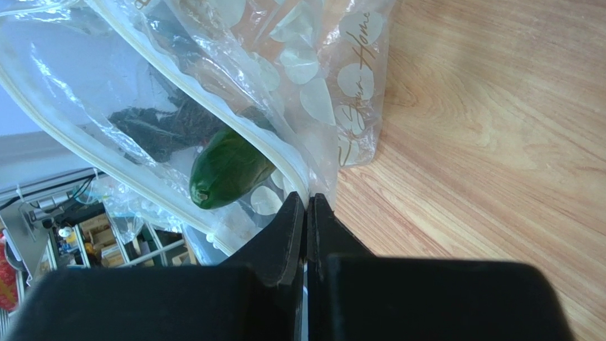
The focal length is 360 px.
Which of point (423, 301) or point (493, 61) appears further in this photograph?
point (493, 61)

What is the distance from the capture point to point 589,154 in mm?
179

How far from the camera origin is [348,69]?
0.253 meters

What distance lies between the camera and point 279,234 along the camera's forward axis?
3.93 inches

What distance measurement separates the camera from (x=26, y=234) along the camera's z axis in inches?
35.65

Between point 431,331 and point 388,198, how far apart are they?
0.288 meters

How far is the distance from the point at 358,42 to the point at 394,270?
23.7 centimetres

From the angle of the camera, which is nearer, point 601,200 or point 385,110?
point 601,200

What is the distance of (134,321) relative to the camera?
0.104ft

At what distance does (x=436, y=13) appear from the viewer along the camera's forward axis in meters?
0.220

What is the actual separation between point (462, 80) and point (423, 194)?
0.308 feet

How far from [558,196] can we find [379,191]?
14.2 centimetres

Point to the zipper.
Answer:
(58, 131)

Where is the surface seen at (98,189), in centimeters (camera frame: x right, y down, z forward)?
(-54.2, 5.1, 95.1)

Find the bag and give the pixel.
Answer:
(321, 69)

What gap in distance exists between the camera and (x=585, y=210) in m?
0.189

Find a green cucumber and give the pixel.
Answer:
[225,169]

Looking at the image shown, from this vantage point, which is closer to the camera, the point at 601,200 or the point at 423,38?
the point at 601,200

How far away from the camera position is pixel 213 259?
903 millimetres

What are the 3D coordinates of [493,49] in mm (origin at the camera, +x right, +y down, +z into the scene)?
(108, -69, 200)
